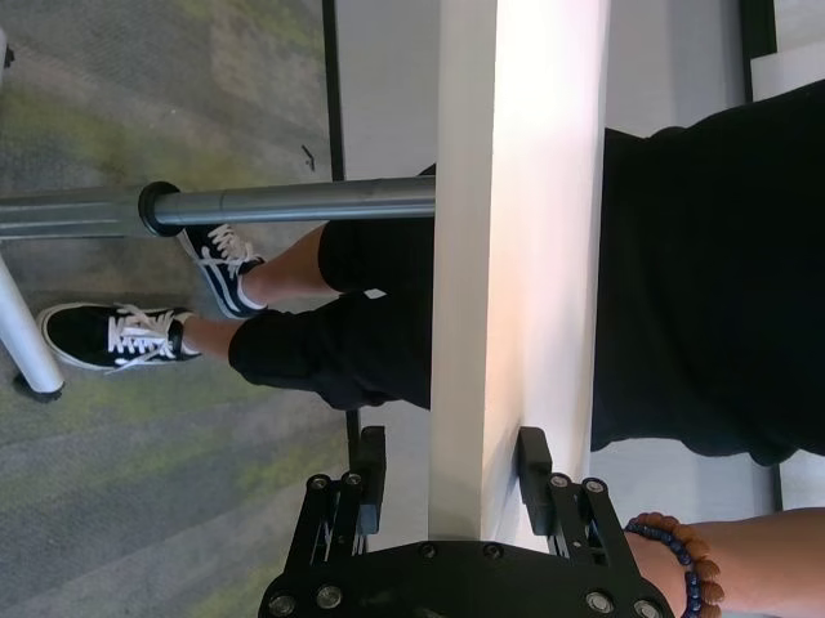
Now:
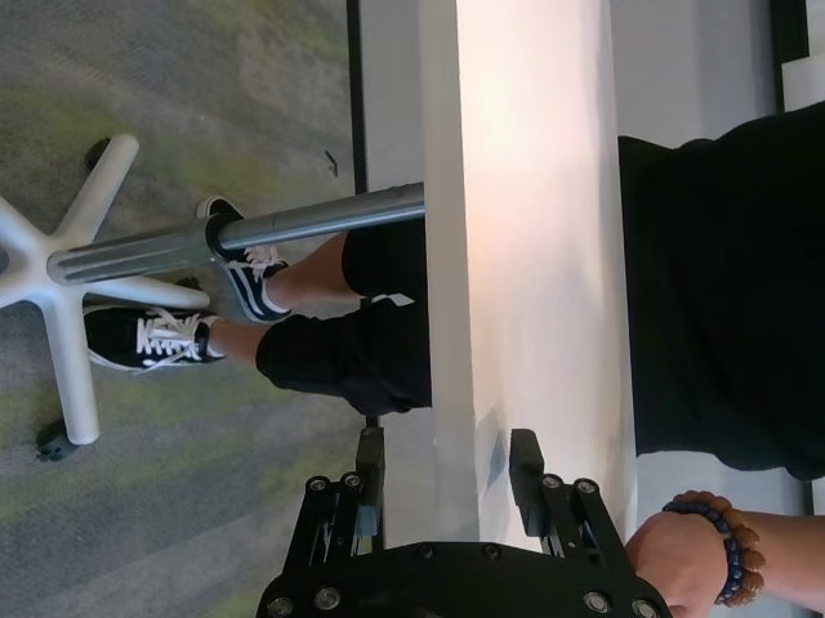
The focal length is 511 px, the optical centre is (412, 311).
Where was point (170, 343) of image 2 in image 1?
[143, 341]
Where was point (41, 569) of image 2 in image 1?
[11, 574]
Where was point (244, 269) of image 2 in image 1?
[219, 266]
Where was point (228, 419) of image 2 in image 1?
[205, 417]
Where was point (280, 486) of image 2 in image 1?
[259, 483]
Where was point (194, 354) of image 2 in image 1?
[167, 352]
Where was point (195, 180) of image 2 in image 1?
[167, 175]
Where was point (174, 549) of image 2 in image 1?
[151, 549]
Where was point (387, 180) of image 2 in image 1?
[364, 175]
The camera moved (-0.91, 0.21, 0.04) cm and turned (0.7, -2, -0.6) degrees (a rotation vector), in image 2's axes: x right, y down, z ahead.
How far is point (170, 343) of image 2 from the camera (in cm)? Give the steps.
Match in image 1: (143, 341)
Lens distortion: small
With the camera's turn undone = (143, 341) rotated by (-0.7, 2, 0.6) degrees = (165, 344)
Parallax in x = 165 - 170 = -5 px, too small to triangulate
Depth ≈ 83.1 cm
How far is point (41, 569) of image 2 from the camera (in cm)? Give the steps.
Match in image 1: (11, 574)
Lens distortion: small
With the camera's turn undone = (11, 574) rotated by (-0.7, 2, 0.6) degrees = (34, 571)
Parallax in x = 34 - 41 = -7 px, too small to triangulate
Depth ≈ 73.2 cm
